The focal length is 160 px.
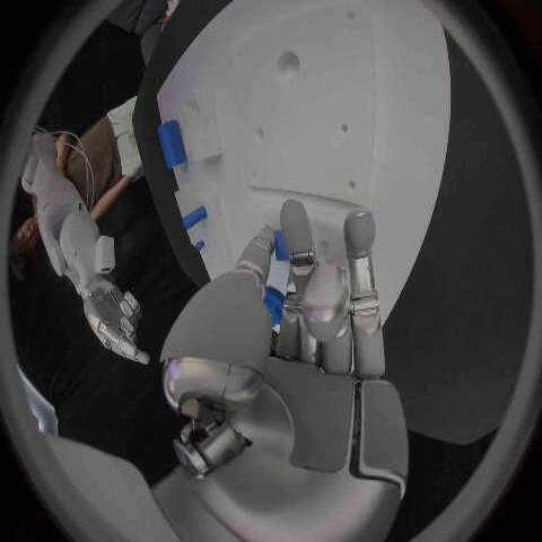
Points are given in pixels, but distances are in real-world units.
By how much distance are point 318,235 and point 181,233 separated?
1.343 feet

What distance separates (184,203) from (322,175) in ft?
0.828

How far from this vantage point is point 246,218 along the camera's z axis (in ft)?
0.588

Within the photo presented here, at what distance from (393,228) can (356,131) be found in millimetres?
60

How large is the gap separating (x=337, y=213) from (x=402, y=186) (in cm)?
5.2

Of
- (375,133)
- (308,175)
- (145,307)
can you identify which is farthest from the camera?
(145,307)

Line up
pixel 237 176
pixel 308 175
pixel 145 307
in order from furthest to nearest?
1. pixel 145 307
2. pixel 237 176
3. pixel 308 175

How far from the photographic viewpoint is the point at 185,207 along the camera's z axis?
0.249 m

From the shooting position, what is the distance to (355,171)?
83 millimetres

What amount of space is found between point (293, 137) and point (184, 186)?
9.37 inches

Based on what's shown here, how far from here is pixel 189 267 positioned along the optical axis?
51.6 cm

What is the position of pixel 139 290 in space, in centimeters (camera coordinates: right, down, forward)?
(-115.0, 14.3, 100.5)

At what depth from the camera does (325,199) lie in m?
0.112

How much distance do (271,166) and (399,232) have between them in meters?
0.110

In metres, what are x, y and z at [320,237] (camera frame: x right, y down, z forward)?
(0.040, -0.022, 0.125)

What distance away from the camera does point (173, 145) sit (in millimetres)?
169

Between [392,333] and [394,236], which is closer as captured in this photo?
[394,236]

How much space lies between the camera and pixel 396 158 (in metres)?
0.067

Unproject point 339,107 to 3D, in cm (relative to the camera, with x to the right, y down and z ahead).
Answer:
(4.1, -8.0, 6.8)

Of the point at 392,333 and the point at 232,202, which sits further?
the point at 232,202

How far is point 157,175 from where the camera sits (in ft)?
1.049

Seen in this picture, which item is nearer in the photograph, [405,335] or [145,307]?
[405,335]

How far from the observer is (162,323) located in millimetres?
829
